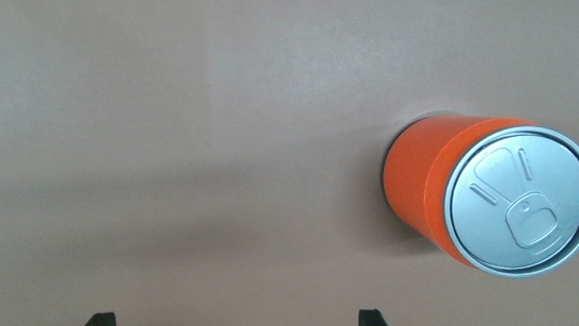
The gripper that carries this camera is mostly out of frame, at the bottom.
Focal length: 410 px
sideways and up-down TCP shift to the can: right by 0.266 m / up by 0.002 m
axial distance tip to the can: 0.272 m
